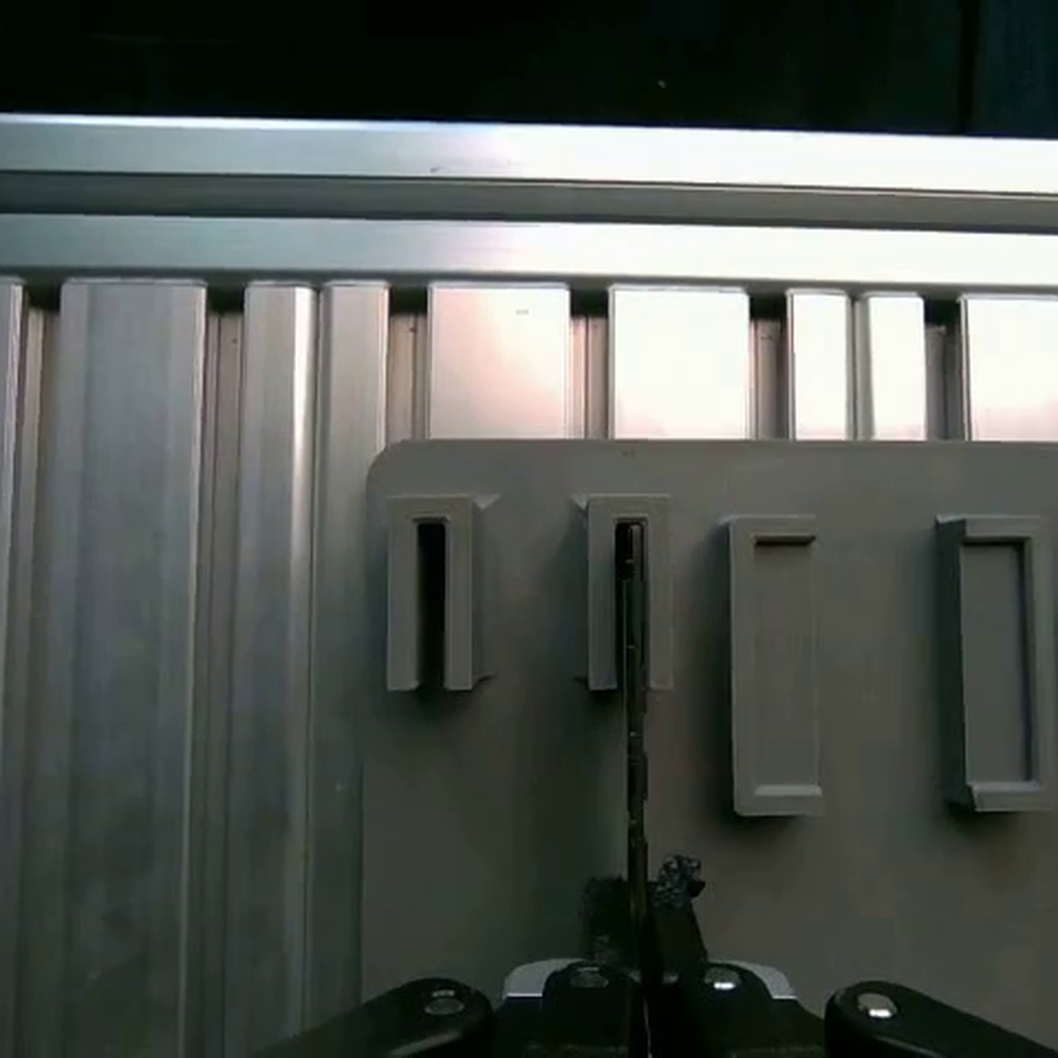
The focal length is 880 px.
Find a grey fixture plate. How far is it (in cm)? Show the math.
Position in the image: (1010, 913)
Edge pixels: (821, 1001), (826, 444)
Span in the image = sqrt((826 - 821)^2 + (1001 - 444)^2) = 557 px
Physical span: about 11.5 cm
Depth = focal length * physical span / span in the image = 880 * 11.5 / 557 = 18.2 cm
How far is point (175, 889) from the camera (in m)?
0.18
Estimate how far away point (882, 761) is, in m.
0.18
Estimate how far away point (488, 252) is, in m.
0.19
